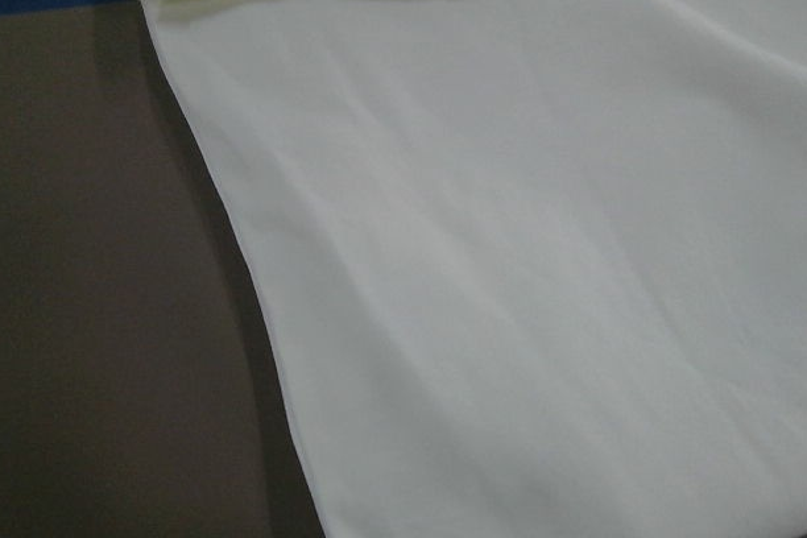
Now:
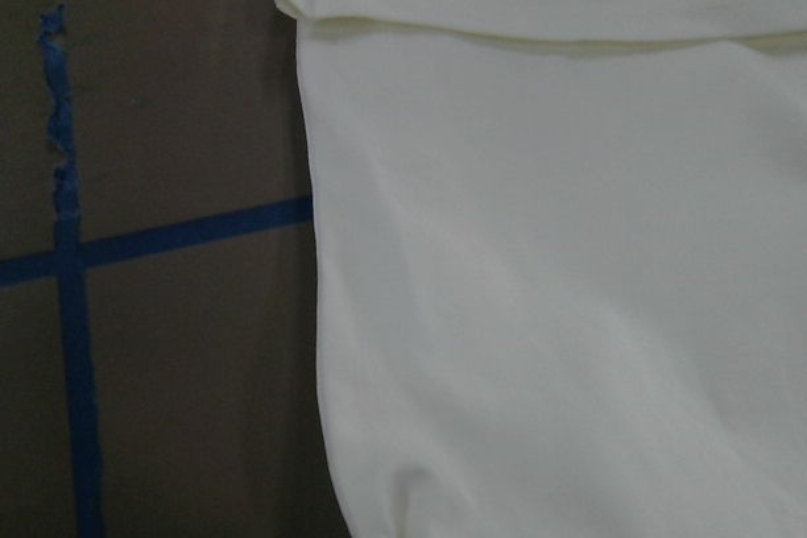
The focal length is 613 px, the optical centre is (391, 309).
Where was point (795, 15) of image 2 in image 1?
out of view
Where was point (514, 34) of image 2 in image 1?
out of view
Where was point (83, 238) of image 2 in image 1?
out of view
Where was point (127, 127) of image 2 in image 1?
out of view
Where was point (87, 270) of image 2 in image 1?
out of view
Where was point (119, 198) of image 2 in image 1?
out of view
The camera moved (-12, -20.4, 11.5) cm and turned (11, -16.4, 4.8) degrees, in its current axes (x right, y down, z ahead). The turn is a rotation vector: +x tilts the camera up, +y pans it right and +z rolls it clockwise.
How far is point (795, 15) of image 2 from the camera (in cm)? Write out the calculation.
Same point in image 1: out of view, so can't triangulate
Estimated depth: about 25.6 cm
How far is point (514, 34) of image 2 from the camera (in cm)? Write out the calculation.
Same point in image 1: out of view, so can't triangulate
Estimated depth: about 27.5 cm
